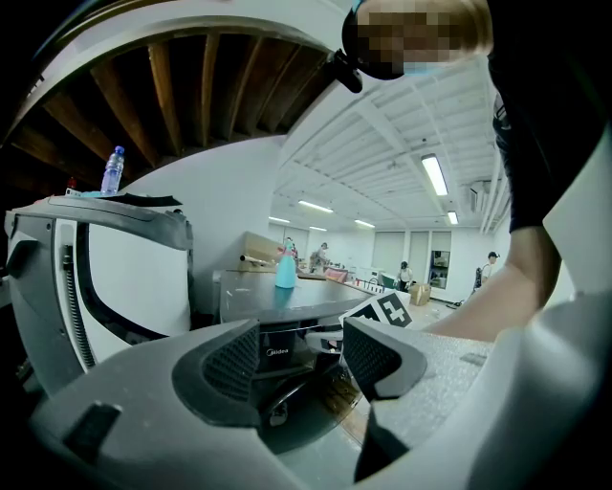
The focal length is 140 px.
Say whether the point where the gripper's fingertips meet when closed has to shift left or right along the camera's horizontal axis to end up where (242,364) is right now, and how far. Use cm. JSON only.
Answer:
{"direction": "left", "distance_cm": 5.4}

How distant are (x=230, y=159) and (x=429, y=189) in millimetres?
3356

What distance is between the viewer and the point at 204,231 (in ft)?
4.402

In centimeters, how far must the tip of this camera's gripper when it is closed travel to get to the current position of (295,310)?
28.5

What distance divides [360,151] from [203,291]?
2925 mm

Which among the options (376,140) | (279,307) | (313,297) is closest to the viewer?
(279,307)

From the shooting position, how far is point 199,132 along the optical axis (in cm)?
94.4

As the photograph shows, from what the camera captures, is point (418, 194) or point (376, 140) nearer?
point (376, 140)

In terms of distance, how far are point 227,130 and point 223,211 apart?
2.896 feet

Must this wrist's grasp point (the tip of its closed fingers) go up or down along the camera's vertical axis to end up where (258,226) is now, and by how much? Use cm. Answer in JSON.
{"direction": "up", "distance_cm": 30.5}

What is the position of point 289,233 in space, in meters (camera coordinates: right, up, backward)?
(-0.618, 0.427, -4.942)

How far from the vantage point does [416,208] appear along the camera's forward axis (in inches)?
135.75

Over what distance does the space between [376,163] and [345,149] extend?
0.617m

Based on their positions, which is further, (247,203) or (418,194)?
(418,194)

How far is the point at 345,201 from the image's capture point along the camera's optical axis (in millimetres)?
4073

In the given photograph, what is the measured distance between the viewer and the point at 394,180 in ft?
8.293

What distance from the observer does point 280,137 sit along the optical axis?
5.651 feet

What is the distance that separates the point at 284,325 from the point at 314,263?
4.290 meters

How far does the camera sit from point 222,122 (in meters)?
1.018

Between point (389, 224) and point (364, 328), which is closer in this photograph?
point (364, 328)

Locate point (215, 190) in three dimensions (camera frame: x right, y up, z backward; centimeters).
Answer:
(-100.2, 60.8, -137.0)

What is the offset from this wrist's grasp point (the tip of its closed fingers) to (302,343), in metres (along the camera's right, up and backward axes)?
(-0.018, -0.163, -0.176)

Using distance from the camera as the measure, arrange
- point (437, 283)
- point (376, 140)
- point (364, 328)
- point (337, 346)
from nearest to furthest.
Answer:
point (364, 328) → point (337, 346) → point (376, 140) → point (437, 283)

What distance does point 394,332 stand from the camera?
76 millimetres

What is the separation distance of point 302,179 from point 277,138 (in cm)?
149.9

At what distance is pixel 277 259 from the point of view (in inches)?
46.21

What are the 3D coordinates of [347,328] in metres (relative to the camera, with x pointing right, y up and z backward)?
(0.032, -0.065, -0.102)
